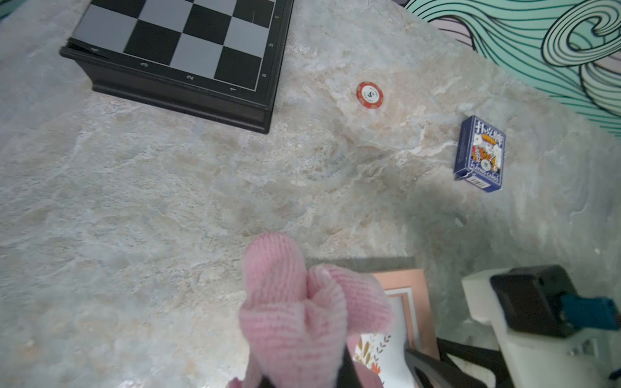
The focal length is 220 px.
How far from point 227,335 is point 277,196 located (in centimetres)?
12.9

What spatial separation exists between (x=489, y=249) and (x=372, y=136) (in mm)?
206

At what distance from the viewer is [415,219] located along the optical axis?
0.889ft

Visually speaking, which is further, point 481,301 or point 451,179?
point 451,179

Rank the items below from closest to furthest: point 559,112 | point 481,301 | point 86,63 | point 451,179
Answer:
point 481,301, point 86,63, point 451,179, point 559,112

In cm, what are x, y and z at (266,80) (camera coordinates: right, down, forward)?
(-4.2, -11.1, 22.3)

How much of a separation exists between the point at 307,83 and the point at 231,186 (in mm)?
160

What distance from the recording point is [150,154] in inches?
8.56

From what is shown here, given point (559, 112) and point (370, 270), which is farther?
point (559, 112)

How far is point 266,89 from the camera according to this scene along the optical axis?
221mm

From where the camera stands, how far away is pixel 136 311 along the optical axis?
0.604 feet

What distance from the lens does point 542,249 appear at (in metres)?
0.30

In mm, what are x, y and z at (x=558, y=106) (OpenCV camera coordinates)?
(477, -159, 411)

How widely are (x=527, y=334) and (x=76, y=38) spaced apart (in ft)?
1.30

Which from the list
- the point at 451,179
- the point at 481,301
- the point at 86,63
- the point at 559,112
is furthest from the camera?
the point at 559,112

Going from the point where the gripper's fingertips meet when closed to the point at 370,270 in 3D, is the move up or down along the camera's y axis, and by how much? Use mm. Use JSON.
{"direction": "down", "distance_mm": 26}

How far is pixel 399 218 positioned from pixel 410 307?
9.2 cm

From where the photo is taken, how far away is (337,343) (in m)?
0.07

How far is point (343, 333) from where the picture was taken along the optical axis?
69 millimetres

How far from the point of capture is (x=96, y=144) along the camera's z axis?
0.684 ft

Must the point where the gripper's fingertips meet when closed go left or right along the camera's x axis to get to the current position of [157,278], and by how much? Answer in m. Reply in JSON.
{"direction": "left", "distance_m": 0.133}

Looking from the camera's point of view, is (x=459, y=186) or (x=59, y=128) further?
(x=459, y=186)

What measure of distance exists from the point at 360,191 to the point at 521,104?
372 mm

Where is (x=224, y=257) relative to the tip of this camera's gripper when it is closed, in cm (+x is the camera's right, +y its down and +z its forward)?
(-8.0, 0.5, 11.4)

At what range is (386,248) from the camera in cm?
25.1

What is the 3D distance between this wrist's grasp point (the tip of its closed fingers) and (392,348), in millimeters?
175

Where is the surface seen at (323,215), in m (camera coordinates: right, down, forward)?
(0.018, 0.021, 0.243)
